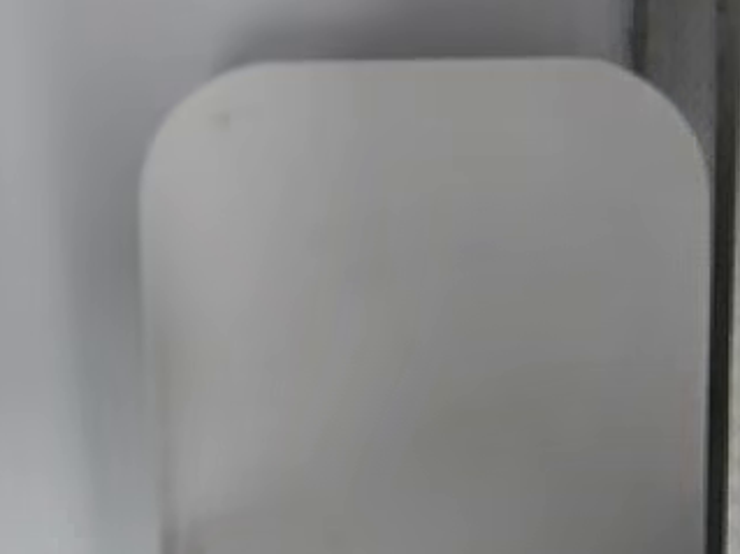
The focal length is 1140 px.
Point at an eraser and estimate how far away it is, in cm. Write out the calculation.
Position in the image: (432, 525)
Endpoints: (163, 534), (701, 534)
Size in the image = 701 - 163 = 538 px
Actual size ≈ 6.3 cm
Distance from the camera = focal length * actual size / size in the image = 1140 * 6.3 / 538 = 13.3 cm
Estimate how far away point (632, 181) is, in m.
0.130
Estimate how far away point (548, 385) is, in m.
0.131
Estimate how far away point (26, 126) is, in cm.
15.0
